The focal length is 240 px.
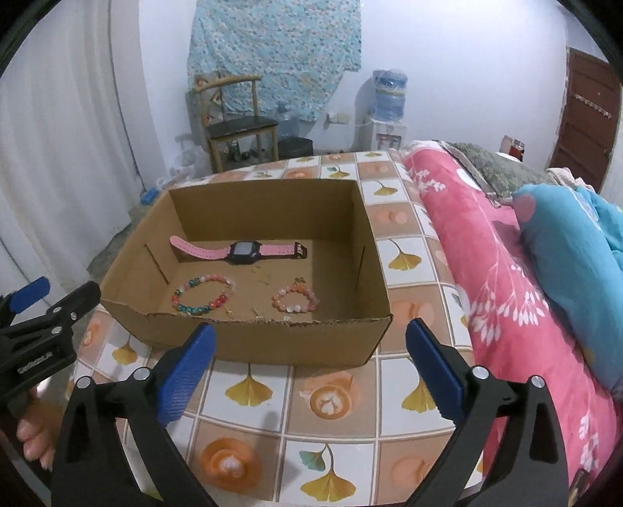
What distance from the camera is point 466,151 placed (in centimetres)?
56.4

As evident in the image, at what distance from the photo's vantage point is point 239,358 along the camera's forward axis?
25.9cm

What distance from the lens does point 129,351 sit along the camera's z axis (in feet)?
0.839

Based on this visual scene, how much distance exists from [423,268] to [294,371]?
0.804ft

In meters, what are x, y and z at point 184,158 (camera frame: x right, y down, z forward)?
(-0.956, -0.770, 1.576)

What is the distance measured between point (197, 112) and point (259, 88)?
0.557 m

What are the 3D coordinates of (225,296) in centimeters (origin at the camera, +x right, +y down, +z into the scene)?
(-11.8, 5.4, 32.7)

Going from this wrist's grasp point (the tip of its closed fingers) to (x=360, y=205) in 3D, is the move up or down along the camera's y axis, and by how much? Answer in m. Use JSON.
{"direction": "up", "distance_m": 0.106}

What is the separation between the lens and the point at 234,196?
35.9cm

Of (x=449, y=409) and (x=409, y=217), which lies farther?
(x=409, y=217)

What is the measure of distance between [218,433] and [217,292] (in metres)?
0.200

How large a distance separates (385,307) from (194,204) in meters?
0.335

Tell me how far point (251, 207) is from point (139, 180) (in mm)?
1778

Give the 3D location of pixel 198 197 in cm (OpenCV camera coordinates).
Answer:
(-18.0, -9.9, 35.9)

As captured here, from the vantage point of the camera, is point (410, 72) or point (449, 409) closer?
point (449, 409)

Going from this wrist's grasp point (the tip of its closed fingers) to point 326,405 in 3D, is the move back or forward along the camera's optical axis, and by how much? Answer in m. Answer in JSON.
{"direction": "forward", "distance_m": 0.106}

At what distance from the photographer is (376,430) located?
0.208 meters

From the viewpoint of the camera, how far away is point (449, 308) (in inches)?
11.62

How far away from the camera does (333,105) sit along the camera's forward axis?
168.2 centimetres

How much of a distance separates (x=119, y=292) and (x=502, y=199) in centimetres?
79.7

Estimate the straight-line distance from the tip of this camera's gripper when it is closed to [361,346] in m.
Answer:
0.116

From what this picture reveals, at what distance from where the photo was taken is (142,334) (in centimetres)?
23.7

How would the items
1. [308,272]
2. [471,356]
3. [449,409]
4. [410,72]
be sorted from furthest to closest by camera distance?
[410,72] → [308,272] → [471,356] → [449,409]

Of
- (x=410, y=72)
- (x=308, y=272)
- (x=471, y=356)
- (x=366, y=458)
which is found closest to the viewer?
(x=366, y=458)

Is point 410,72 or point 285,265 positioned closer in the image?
point 285,265

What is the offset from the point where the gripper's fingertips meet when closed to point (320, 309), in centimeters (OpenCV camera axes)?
(1.6, 3.0, 18.4)

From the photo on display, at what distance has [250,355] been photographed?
0.817 ft
